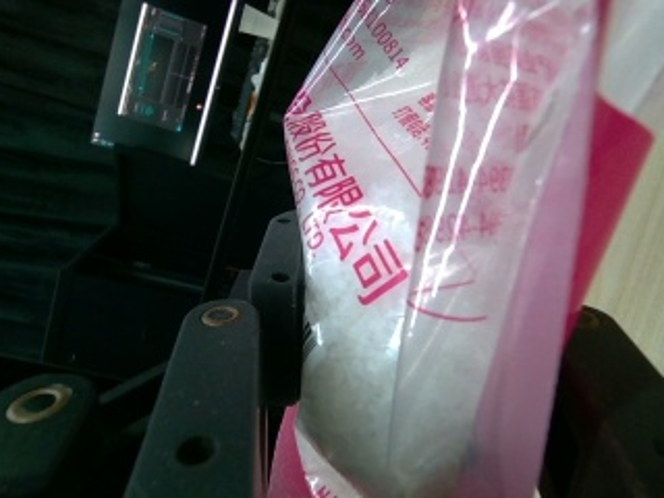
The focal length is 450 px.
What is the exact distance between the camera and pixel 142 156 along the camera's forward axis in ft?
5.269

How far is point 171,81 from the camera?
1538mm

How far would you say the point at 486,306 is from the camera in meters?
0.060

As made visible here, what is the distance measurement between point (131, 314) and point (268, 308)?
1.517 meters

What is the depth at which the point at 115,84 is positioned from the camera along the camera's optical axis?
1519 millimetres

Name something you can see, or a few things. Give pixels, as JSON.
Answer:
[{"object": "bag", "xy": [403, 187]}]

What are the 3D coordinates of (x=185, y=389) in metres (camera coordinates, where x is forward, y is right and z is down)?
(0.059, -0.019, 0.018)

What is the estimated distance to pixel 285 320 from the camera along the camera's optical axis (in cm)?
8.0

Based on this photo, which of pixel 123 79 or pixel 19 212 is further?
pixel 19 212

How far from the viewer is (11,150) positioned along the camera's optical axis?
5.709 feet

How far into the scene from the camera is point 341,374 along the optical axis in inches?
2.88

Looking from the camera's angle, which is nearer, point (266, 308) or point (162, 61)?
point (266, 308)

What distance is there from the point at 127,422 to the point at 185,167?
1.672 metres

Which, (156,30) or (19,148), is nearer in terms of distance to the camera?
(156,30)

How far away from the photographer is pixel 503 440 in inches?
2.35

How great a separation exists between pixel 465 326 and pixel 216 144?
5.406 ft

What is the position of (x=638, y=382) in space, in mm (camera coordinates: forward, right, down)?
(59, 42, 18)

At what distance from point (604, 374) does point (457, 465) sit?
0.079 ft
